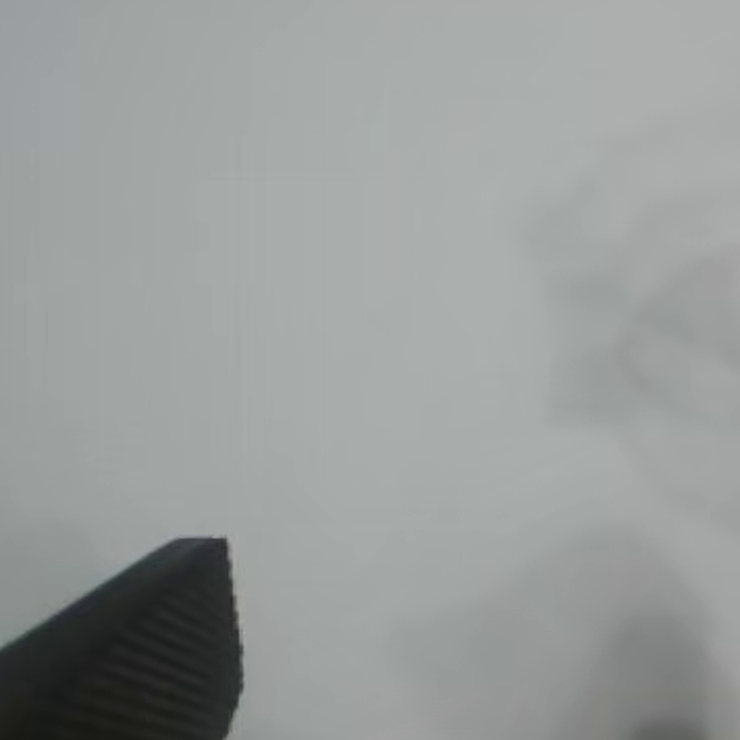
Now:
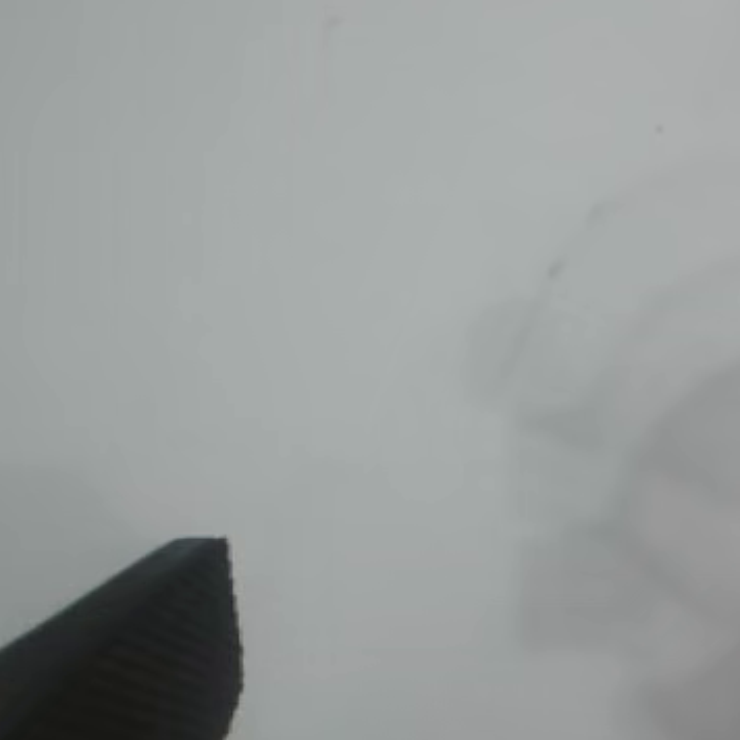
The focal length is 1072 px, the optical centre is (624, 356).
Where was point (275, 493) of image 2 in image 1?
[373, 327]
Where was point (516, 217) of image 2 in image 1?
[553, 150]
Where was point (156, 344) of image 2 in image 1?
[278, 222]
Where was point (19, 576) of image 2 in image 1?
[186, 370]
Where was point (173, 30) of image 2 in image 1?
out of view
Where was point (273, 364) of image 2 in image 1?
[368, 241]
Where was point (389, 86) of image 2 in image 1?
[456, 46]
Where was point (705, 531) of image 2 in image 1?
[679, 366]
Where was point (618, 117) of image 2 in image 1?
[633, 83]
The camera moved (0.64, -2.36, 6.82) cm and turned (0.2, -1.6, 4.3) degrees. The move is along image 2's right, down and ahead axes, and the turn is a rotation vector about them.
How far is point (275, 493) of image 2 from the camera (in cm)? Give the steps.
Match in image 1: (373, 327)
Lens distortion: small
Without the rotation = (373, 327) rotated by (-0.2, 1.6, -4.3) degrees = (403, 349)
Parallax in y = 349 - 493 = -144 px
Pixels from centre = 349 - 356 = -7 px
Depth = (focal length · move down - pixels from centre · move ahead) / parallax = (1072 · (-2.36) - (-7) · 6.82) / (-144) = (-2529.92 - (-47.74)) / (-144) = -2482.18 / (-144) = 17.2 cm
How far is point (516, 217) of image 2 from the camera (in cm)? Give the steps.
Match in image 1: (553, 150)
Lens distortion: small
Without the rotation = (553, 150) rotated by (-0.2, 1.6, -4.3) degrees = (568, 159)
Parallax in y = 159 - 217 = -58 px
Pixels from centre = 159 - 356 = -197 px
Depth = (focal length · move down - pixels from centre · move ahead) / parallax = (1072 · (-2.36) - (-197) · 6.82) / (-58) = (-2529.92 - (-1343.54)) / (-58) = -1186.38 / (-58) = 20.5 cm
